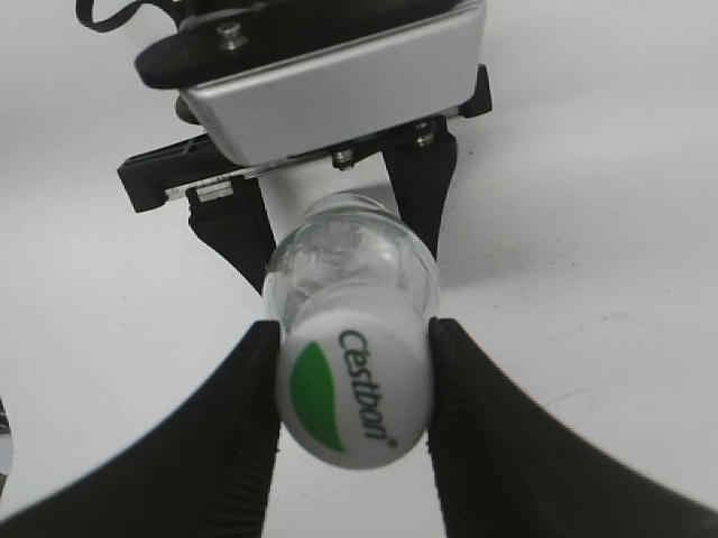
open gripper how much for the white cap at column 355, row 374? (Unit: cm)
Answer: 2.8 centimetres
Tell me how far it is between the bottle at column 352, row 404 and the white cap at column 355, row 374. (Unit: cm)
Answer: 0.5 centimetres
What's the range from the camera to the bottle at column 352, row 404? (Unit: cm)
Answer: 9.7 centimetres
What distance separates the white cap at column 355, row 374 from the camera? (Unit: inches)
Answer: 3.8 inches
